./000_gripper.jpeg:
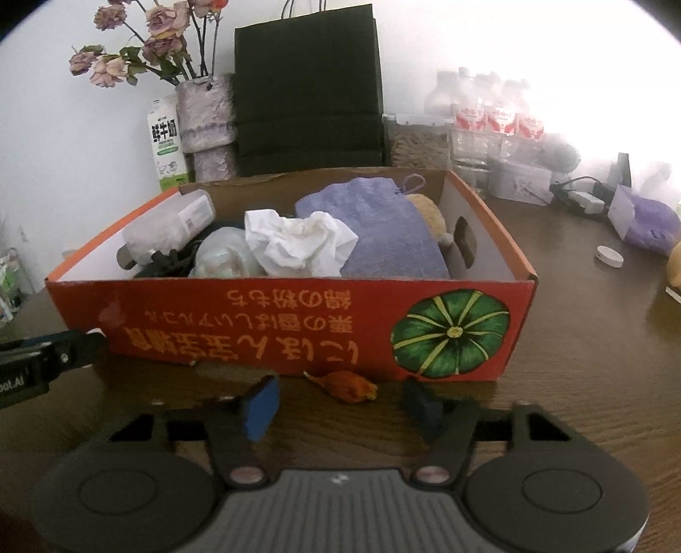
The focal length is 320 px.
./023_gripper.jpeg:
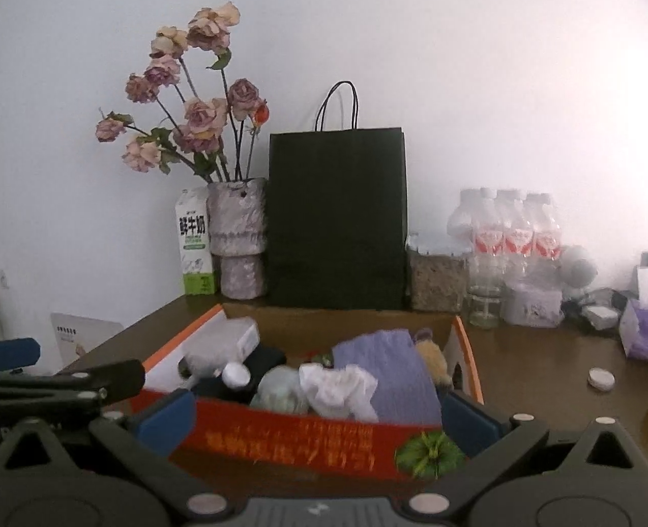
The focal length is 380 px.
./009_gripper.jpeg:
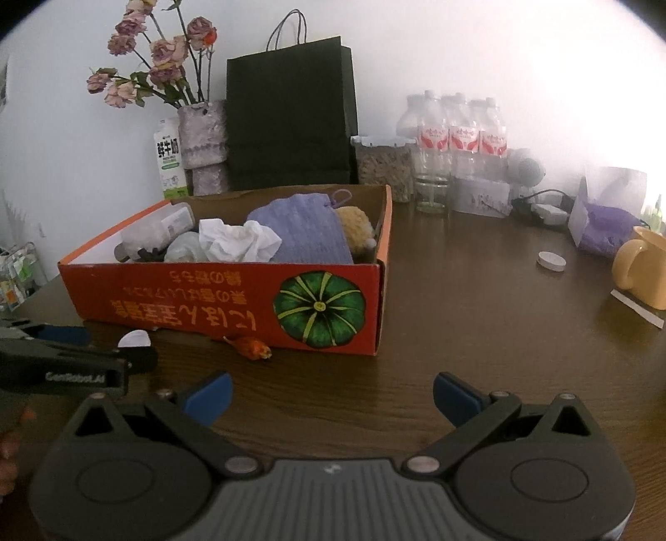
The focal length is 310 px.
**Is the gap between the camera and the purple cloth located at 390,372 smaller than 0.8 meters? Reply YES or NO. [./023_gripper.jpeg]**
YES.

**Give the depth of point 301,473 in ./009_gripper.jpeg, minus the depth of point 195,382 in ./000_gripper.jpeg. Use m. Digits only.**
-0.13

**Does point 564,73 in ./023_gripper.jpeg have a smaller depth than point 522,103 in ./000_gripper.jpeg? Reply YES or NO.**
NO.

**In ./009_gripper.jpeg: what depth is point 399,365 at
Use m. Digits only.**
0.21

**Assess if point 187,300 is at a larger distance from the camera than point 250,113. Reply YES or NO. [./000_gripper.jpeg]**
NO.

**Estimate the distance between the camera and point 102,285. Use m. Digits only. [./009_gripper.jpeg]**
0.23

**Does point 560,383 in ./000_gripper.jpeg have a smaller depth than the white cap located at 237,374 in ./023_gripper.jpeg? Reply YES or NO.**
YES.

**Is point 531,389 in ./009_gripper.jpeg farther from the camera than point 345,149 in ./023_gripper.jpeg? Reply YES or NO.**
NO.

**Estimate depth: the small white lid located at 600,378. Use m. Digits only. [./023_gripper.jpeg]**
0.39

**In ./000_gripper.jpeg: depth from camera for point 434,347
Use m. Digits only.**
0.16

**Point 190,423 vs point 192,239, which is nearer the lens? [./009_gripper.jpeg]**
point 190,423

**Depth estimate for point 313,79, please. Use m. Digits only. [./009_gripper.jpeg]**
0.46

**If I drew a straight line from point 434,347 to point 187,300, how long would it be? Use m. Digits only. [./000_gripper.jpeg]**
0.13

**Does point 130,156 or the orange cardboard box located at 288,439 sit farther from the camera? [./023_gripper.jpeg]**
point 130,156

